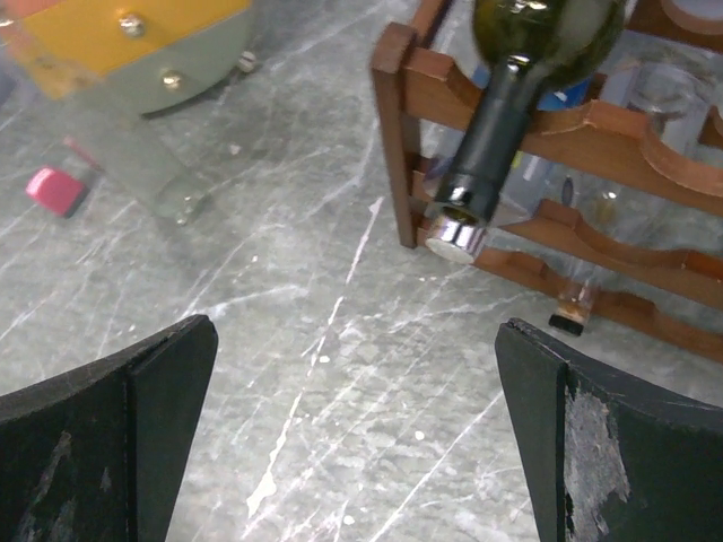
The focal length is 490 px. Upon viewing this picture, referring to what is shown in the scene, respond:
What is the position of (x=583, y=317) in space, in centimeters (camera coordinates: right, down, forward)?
(18.8, 4.0, 40.8)

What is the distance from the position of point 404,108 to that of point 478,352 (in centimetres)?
25.8

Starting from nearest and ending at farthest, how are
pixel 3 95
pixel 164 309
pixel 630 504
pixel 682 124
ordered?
pixel 630 504
pixel 682 124
pixel 164 309
pixel 3 95

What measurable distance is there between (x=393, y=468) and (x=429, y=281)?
17.4 centimetres

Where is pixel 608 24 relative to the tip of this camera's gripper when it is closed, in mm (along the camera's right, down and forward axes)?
(117, -133, 74)

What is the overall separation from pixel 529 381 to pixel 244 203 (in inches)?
17.93

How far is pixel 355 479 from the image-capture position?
0.434 meters

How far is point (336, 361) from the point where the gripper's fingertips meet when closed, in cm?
32.6

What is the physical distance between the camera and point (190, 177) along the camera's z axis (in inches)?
21.20

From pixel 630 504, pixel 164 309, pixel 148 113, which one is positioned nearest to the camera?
pixel 630 504

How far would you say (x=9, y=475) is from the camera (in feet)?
0.226

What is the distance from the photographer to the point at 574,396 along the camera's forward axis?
92 millimetres

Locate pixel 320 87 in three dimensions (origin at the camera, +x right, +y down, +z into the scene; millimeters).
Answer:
(-47, -211, 562)

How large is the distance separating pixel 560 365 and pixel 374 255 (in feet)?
1.303

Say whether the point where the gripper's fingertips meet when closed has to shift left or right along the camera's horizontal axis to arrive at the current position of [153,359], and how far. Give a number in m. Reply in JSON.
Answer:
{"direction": "left", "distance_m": 0.045}

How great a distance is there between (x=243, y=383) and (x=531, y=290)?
0.289 meters

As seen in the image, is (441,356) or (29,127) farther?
(29,127)

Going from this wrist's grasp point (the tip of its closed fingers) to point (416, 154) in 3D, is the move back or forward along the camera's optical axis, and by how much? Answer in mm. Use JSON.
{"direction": "forward", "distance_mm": 186}

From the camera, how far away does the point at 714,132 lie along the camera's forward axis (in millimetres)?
456

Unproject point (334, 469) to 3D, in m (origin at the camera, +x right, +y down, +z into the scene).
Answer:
(-0.024, 0.178, 0.439)

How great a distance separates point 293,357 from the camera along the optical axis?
47.5cm

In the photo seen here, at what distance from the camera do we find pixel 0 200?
57.7 cm

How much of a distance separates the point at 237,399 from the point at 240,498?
0.088m

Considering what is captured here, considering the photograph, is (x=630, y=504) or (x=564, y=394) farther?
(x=564, y=394)

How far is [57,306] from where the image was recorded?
52.6cm

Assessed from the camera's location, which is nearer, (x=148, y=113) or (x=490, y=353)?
(x=490, y=353)

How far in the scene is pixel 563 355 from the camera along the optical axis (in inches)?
4.19
